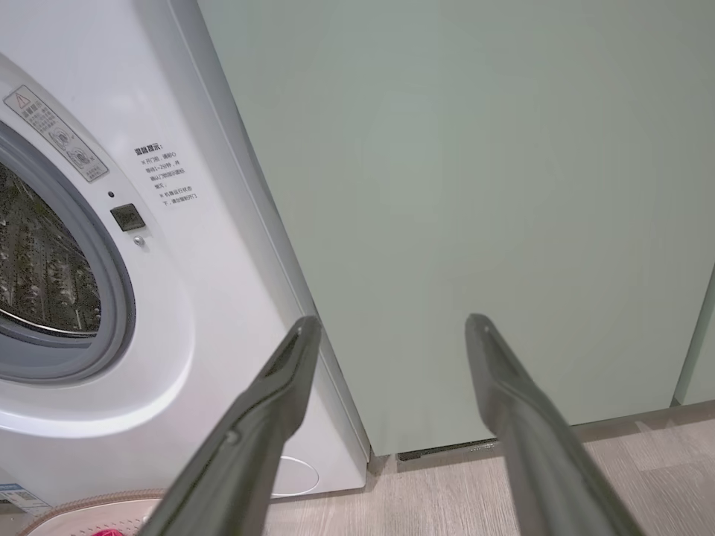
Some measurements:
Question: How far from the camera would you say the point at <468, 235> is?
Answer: 34.1 centimetres

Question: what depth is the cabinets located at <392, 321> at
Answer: 39.3 centimetres

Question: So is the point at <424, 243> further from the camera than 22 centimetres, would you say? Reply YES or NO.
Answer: YES

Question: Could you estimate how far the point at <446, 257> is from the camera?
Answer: 35.3 centimetres

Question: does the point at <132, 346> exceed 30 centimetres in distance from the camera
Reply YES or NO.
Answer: YES

